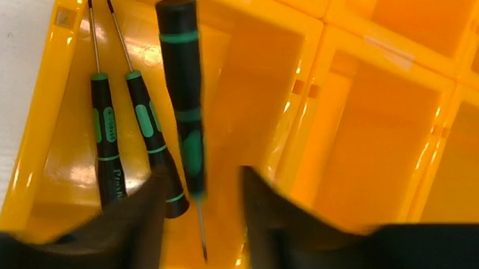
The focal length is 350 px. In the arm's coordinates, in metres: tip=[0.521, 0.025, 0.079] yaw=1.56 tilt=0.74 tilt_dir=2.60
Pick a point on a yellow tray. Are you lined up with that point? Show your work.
Yellow tray: at (52, 80)
Spot straight below the gripper: (154, 132)
Error right in the image ≈ -0.054 m
Error up in the image ≈ 0.041 m
Image right, in the arm's axes = (cos(yaw), sin(yaw)) = (cos(1.56), sin(1.56)) = (0.011, 1.000)
Image up, in the arm's axes = (-sin(yaw), cos(yaw)) = (-1.000, 0.011)
Move = error right × image right + error up × image up = -0.054 × (0.011, 1.000) + 0.041 × (-1.000, 0.011) = (-0.042, -0.054) m
Target = tip + move = (0.521, 0.025) + (-0.042, -0.054) = (0.479, -0.029) m
Distance to move = √((-0.042)² + (-0.054)²) = 0.068 m
Lined up (within 0.02 m)? 0.068 ≥ 0.02, so no
